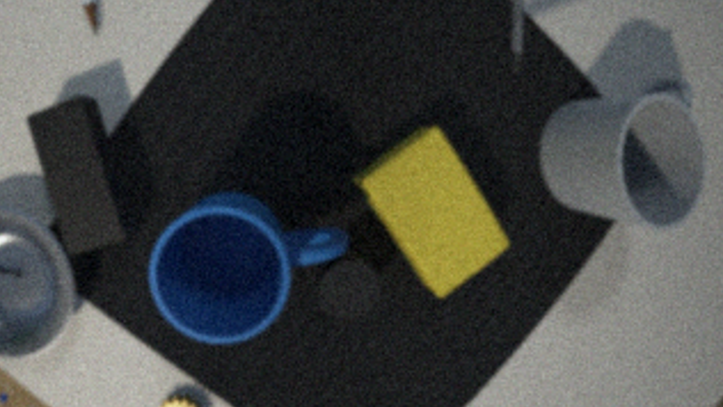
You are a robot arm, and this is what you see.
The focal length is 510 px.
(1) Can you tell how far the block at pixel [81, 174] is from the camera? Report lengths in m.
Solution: 0.28 metres
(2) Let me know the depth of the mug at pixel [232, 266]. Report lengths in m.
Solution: 0.33 metres
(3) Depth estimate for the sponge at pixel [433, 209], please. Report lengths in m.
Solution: 0.31 metres
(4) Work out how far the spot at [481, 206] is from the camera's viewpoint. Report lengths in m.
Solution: 0.32 metres
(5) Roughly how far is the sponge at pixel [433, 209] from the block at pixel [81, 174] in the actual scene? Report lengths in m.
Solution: 0.21 metres
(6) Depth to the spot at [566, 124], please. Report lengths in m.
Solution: 0.34 metres
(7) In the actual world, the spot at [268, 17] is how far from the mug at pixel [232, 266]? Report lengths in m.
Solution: 0.17 metres
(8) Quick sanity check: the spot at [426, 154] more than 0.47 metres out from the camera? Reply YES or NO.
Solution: NO
